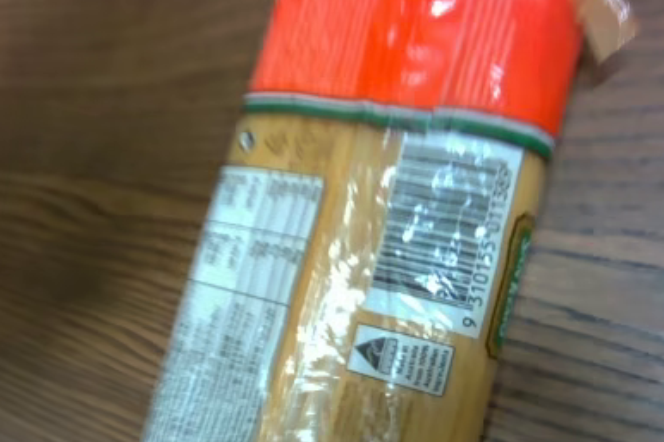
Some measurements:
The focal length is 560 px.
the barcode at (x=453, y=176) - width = 1.0 inches.
